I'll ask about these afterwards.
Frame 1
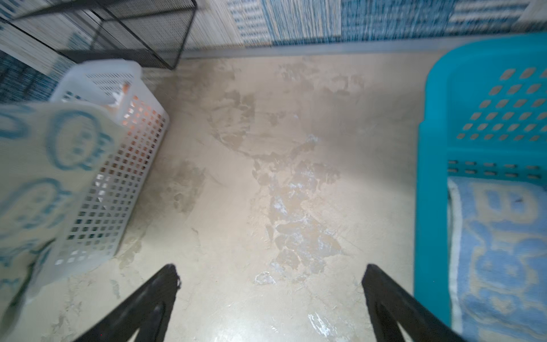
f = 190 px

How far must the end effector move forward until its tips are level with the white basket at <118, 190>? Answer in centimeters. 21.2 cm
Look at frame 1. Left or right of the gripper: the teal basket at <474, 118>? right
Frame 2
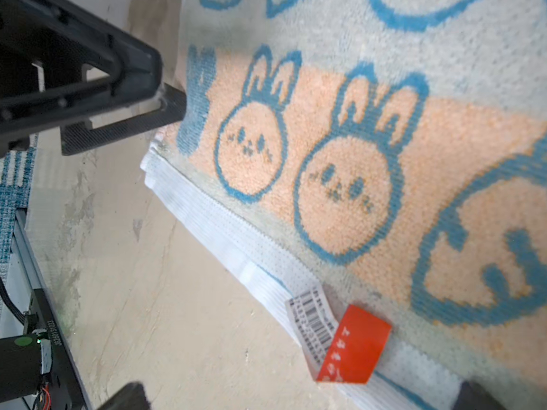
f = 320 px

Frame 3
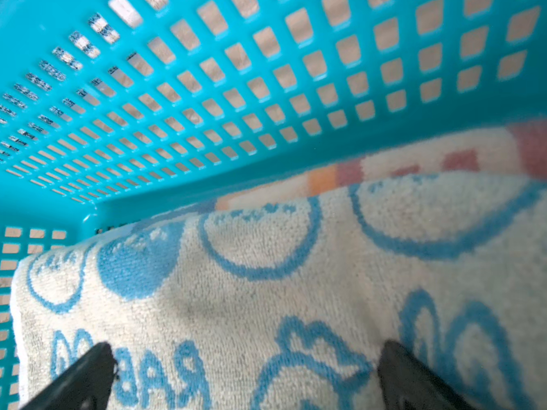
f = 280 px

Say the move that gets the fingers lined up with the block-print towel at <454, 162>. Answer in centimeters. right by 6.5 cm; up by 6.0 cm
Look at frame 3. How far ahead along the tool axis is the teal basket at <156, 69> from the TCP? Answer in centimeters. 5.4 cm
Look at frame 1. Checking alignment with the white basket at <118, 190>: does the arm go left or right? left
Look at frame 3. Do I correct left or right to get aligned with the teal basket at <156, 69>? left
